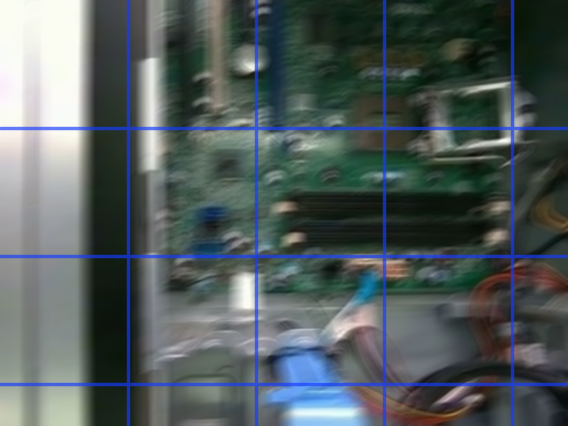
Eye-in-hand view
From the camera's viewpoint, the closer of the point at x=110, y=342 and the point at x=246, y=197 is the point at x=110, y=342.
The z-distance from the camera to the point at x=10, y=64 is 14.4in.
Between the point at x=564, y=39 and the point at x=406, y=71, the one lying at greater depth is the point at x=406, y=71.
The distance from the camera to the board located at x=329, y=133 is 14.6in.
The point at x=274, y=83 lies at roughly 14.5in from the camera.
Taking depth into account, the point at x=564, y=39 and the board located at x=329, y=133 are 6.2in apart.
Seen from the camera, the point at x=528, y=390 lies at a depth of 12.6in.
